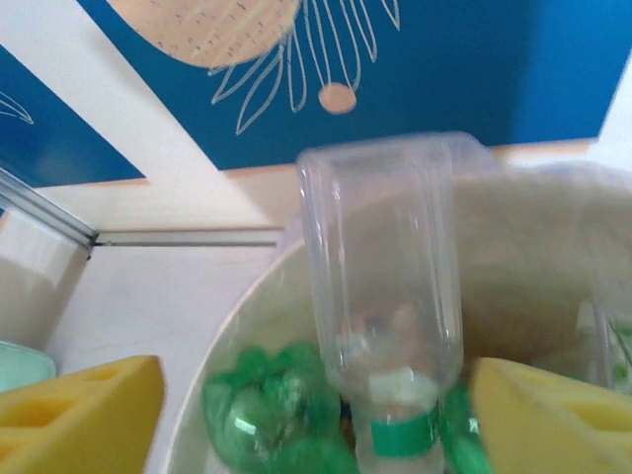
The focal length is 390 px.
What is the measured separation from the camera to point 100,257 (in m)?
0.699

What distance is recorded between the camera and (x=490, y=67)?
0.309 meters

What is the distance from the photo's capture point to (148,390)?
0.286 ft

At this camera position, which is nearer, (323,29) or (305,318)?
(305,318)

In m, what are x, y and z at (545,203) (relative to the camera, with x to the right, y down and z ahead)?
(0.106, -0.015, 0.176)

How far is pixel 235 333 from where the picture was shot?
190 millimetres

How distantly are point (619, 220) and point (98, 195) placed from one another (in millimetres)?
671

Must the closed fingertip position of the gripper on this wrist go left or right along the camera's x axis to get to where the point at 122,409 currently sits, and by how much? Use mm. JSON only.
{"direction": "left", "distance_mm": 39}

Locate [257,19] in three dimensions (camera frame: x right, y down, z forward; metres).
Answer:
(-0.046, -0.175, 0.309)

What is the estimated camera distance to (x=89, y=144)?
50.5 centimetres

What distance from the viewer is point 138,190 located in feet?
1.924

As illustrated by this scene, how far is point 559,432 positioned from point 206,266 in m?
0.579

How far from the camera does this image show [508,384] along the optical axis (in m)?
0.079

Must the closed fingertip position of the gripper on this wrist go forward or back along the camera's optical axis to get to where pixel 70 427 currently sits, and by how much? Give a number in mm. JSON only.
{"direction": "back", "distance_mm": 32}

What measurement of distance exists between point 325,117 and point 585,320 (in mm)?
279

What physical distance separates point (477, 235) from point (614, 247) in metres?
0.060

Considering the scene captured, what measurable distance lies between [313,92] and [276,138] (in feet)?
0.274

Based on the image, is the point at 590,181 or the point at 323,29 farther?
the point at 323,29

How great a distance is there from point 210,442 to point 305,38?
297mm

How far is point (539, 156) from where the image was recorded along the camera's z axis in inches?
15.10

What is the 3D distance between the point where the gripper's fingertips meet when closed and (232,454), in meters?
0.109

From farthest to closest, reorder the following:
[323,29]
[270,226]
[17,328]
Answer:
[17,328], [270,226], [323,29]

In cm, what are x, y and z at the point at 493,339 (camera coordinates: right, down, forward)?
(14.4, 8.2, 31.0)

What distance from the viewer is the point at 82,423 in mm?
64

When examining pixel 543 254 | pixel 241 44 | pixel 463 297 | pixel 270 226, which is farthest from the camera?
pixel 270 226

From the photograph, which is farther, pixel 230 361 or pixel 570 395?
pixel 230 361

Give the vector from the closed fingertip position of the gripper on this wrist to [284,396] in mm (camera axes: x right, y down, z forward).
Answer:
(-14, 36, 75)
